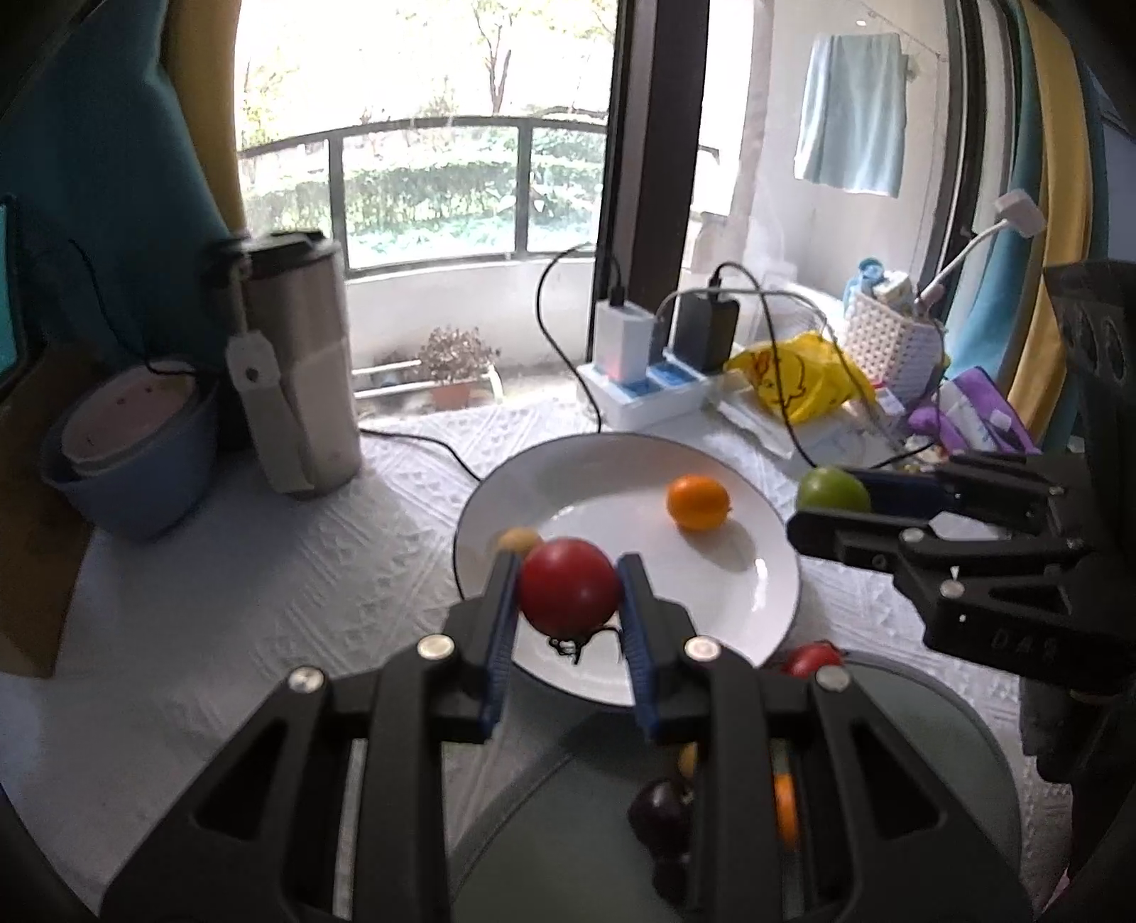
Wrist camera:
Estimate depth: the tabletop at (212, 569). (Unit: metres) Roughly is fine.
0.19 m, roughly.
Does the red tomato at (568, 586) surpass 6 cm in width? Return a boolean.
False
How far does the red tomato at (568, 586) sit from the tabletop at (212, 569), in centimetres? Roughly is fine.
Around 23 cm, point to point.
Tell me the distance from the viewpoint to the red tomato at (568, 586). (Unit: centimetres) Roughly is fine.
About 10 cm from the camera.
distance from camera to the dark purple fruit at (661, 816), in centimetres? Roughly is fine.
Estimated at 11 cm.
